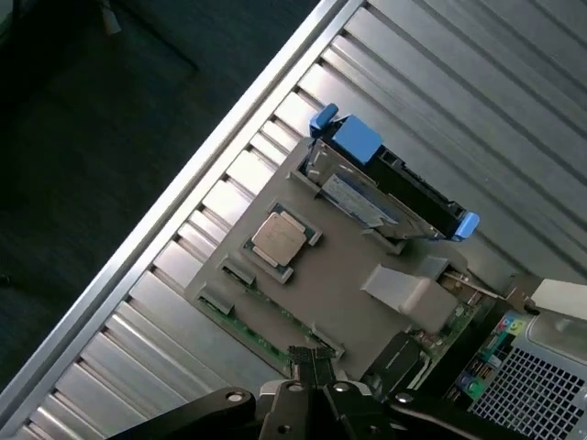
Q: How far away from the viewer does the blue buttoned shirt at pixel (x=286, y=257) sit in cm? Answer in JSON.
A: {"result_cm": null}
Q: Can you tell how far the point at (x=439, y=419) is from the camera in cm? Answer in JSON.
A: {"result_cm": 9.0}
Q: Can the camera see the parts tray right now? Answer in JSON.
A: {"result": true}
